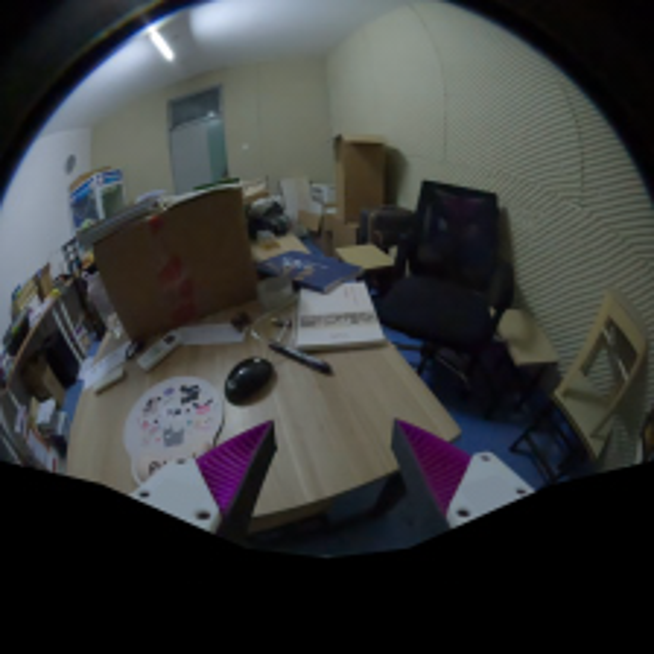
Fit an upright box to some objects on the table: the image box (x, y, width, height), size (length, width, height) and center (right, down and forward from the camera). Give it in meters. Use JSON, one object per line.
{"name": "black computer mouse", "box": [225, 356, 49, 47], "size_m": [0.096, 0.057, 0.031], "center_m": [-0.143, 0.094, 0.435]}

